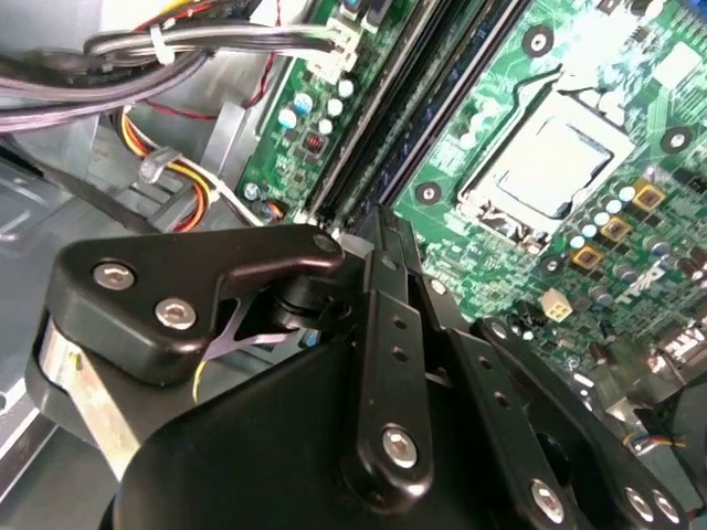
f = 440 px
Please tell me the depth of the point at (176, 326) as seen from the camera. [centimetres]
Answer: It's roughly 7.1 cm from the lens.
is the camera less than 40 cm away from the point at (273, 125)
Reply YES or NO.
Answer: YES
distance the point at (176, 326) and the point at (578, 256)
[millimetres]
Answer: 195 mm or so.
